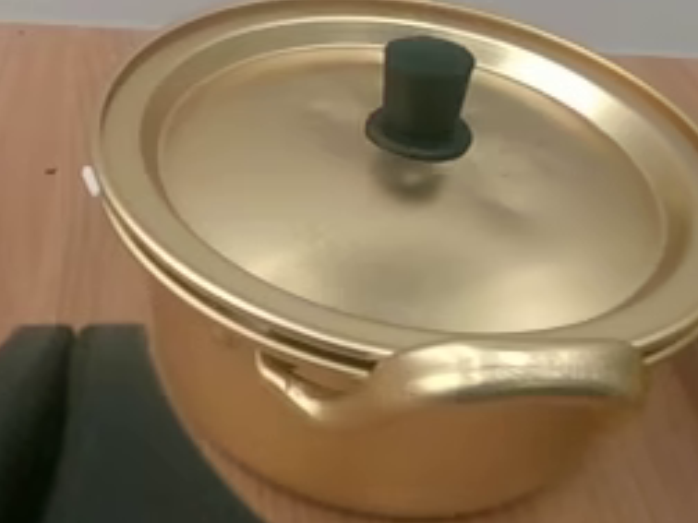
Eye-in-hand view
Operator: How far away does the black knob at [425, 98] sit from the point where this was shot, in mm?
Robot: 274
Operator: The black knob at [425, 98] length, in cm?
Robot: 3.4
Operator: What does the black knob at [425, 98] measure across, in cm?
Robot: 2.1
